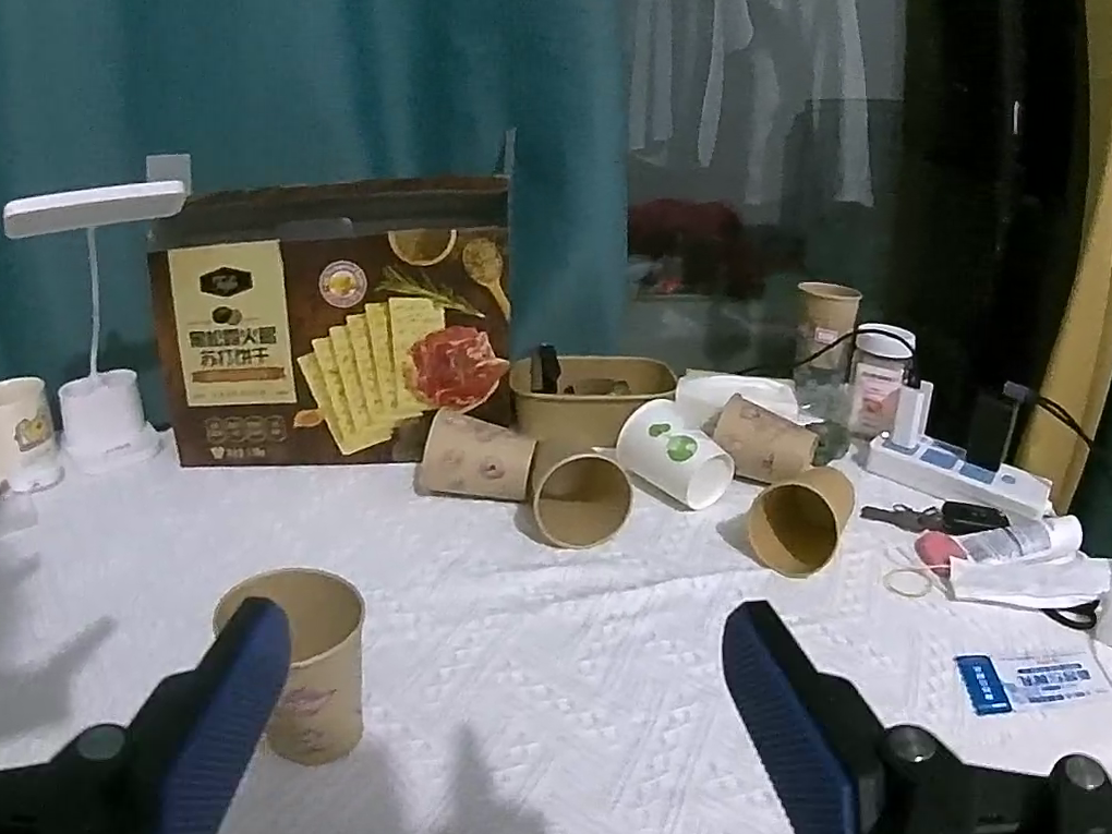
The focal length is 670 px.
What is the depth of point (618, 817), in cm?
27.6
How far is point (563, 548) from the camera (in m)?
0.49
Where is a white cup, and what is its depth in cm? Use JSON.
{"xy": [664, 449], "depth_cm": 53.0}
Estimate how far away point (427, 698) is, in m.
0.35
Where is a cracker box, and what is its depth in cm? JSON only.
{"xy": [318, 322], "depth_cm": 56.8}
